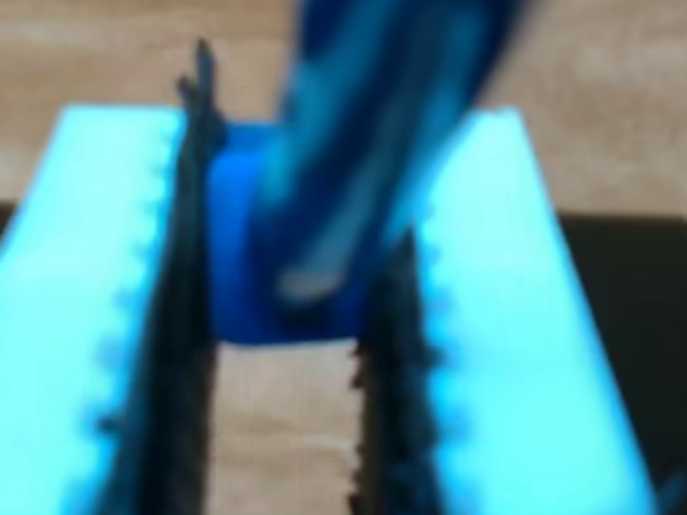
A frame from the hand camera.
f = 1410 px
depth to the spot at pixel (509, 267) (inches) = 3
closest between the spot at pixel (449, 386) and the spot at pixel (19, 59) = spot at pixel (449, 386)
the spot at pixel (172, 175) vs the spot at pixel (45, 414) closest = spot at pixel (45, 414)
depth of the spot at pixel (10, 288) (inches) = 3
d(the spot at pixel (19, 59), the spot at pixel (45, 414)) (inches) = 9
the spot at pixel (35, 499) depth (inches) = 3
